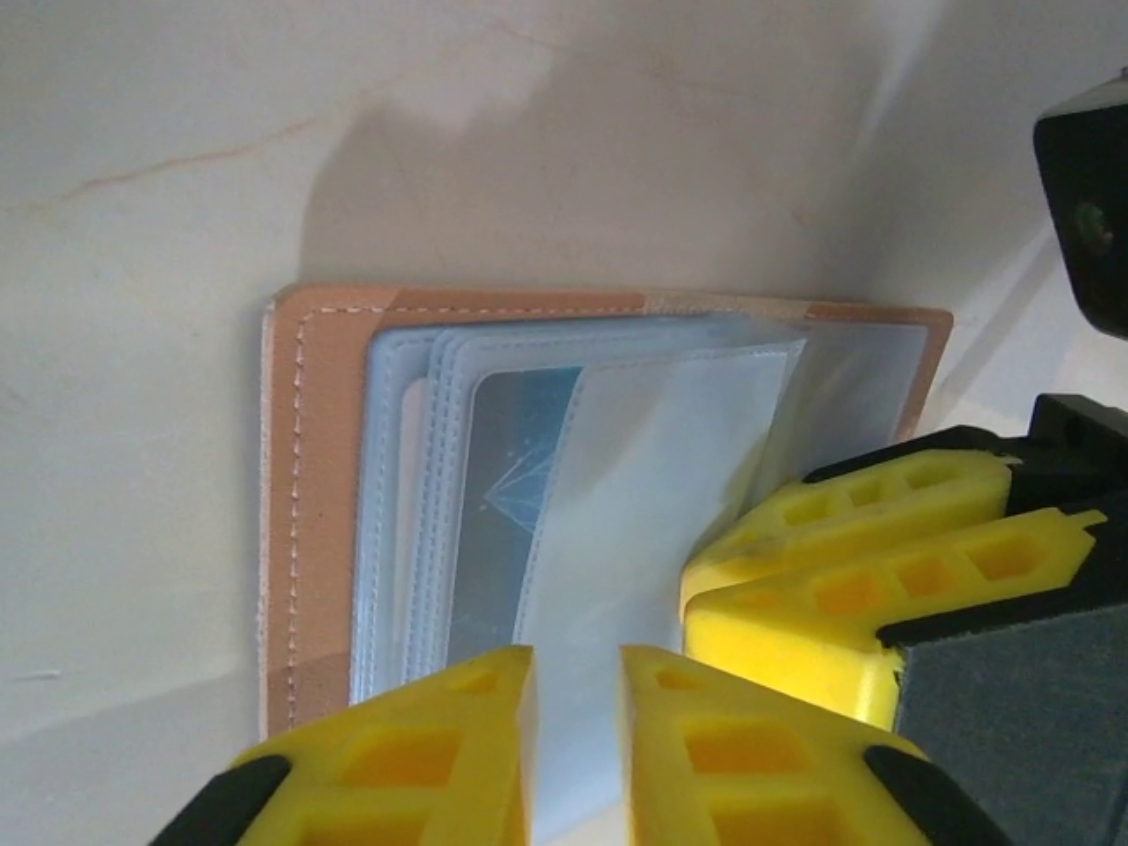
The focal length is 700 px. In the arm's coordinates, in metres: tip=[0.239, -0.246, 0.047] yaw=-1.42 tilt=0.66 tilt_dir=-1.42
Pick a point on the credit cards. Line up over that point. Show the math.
Credit cards: at (512, 501)
Spot straight below the gripper: (479, 586)
Gap right in the image ≈ 0.007 m
Gap up in the image ≈ 0.013 m
Image right, in the arm's axes = (cos(yaw), sin(yaw)) = (cos(-1.42), sin(-1.42)) = (0.150, -0.989)
Image up, in the arm's axes = (-sin(yaw), cos(yaw)) = (0.989, 0.150)
Move = gap right × image right + gap up × image up = 0.007 × (0.150, -0.989) + 0.013 × (0.989, 0.150) = (0.014, -0.005) m
Goal = tip + move = (0.239, -0.246) + (0.014, -0.005) = (0.253, -0.251) m
Length of the move = √(0.014² + (-0.005)²) = 0.015 m
Lined up before moving (within 0.02 m)? 0.015 < 0.02, so yes
